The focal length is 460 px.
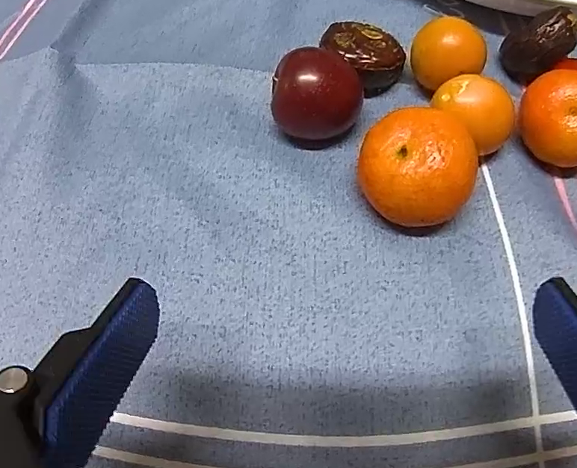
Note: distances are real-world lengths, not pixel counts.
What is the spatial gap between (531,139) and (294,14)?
0.473 ft

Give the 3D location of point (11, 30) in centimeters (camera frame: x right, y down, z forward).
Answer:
(-18.8, -12.2, 24.3)

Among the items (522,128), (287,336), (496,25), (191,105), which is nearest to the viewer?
(287,336)

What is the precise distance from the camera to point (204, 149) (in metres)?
0.19

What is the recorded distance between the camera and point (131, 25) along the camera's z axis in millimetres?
233

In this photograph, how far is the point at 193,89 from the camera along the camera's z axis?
0.21 metres

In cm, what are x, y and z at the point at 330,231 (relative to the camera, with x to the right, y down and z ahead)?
(1.6, -0.1, 17.1)

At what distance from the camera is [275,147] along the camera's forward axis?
7.51 inches

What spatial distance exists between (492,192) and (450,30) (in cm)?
7.5

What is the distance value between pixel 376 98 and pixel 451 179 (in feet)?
0.24

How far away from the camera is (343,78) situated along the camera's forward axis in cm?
17.2

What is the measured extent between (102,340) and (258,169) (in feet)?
0.37

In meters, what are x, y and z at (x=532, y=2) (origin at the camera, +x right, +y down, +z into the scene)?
(0.130, -0.121, 0.199)

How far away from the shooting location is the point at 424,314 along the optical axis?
15.4 centimetres

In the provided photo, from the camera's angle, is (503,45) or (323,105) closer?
(323,105)

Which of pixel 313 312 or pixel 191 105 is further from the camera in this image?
pixel 191 105

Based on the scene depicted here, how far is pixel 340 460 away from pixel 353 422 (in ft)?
0.04

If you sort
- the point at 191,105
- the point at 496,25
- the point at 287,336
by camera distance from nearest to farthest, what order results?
the point at 287,336 → the point at 191,105 → the point at 496,25

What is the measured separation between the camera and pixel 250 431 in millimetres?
139

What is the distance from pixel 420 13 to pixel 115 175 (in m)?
0.18

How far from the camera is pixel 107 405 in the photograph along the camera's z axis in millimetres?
87

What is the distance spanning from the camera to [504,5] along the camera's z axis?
0.684 ft

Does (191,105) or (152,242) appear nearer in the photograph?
(152,242)
